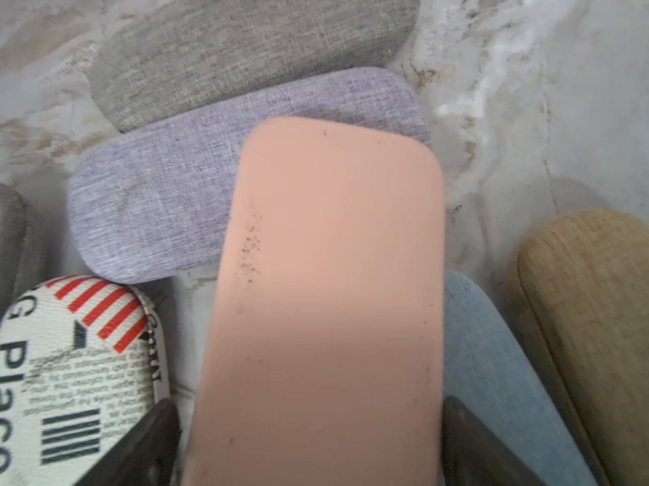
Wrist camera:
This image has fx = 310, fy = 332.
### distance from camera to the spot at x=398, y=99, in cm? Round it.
13 centimeters

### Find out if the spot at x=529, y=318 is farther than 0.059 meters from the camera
yes

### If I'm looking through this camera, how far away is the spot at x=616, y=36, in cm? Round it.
17 centimeters

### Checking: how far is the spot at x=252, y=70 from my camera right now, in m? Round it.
0.14 meters

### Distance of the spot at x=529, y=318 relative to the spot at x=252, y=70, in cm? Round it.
15 centimeters

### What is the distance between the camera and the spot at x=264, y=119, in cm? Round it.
13 centimeters

